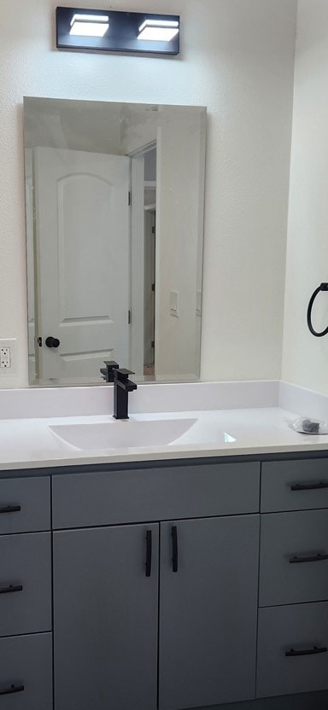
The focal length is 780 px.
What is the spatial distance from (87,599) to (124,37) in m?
1.70

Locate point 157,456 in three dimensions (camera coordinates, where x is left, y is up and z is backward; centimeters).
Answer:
(2, -27, -210)

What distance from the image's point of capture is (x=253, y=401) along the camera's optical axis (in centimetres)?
278

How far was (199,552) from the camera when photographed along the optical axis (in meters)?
2.17

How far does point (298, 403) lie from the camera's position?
2653 mm

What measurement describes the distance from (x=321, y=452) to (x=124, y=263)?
88 centimetres

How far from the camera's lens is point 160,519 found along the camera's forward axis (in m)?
2.13

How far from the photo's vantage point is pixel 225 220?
270cm

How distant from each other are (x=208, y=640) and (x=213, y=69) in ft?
5.90

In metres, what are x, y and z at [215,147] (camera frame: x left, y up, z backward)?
(-0.17, 0.69, -2.66)

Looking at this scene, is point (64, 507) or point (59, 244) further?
point (59, 244)

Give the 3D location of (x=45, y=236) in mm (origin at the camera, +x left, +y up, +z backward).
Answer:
(374, 372, -2486)

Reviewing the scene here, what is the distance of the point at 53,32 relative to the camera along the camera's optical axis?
2.44 meters

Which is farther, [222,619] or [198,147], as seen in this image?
[198,147]

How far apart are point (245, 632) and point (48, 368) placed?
3.35ft

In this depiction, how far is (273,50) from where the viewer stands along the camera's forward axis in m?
2.68

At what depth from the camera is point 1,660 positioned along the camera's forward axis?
2.03 meters

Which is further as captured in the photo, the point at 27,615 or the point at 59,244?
the point at 59,244

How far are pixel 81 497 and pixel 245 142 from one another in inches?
53.5

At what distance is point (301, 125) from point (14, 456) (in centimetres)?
147

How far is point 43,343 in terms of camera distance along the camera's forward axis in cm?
253
